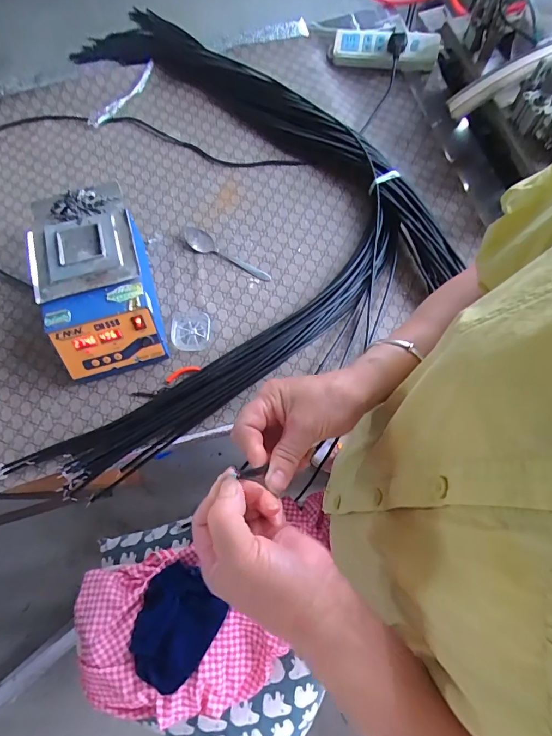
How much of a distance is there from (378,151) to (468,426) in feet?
1.812

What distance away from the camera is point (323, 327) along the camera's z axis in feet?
1.931

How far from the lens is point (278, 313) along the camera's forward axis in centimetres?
60.4

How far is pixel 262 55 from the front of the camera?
1.957ft

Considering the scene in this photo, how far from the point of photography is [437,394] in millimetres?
245

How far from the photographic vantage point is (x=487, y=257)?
31.8 centimetres

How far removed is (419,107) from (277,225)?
28.2cm

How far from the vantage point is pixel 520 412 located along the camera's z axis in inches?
7.99

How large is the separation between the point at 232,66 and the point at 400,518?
63.1cm

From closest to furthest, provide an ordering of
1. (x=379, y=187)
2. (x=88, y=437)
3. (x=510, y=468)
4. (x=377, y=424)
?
(x=510, y=468) → (x=377, y=424) → (x=88, y=437) → (x=379, y=187)

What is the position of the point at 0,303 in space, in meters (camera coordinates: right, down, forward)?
(-0.412, -0.097, 0.583)

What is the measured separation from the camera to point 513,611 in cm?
17.4

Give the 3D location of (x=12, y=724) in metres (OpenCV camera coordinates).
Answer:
(-0.627, 0.848, 0.930)

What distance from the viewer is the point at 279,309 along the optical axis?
605mm

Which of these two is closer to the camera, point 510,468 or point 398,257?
point 510,468

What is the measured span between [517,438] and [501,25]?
1.983 feet

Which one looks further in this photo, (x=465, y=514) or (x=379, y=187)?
(x=379, y=187)

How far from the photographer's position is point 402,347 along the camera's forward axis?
1.095ft

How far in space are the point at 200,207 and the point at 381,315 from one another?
1.093ft

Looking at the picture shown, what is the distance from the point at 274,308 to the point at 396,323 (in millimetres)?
186

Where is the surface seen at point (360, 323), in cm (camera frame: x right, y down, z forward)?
(13.0, -6.9, 60.9)

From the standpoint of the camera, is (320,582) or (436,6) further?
(436,6)

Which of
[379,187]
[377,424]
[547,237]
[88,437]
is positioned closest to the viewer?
[547,237]
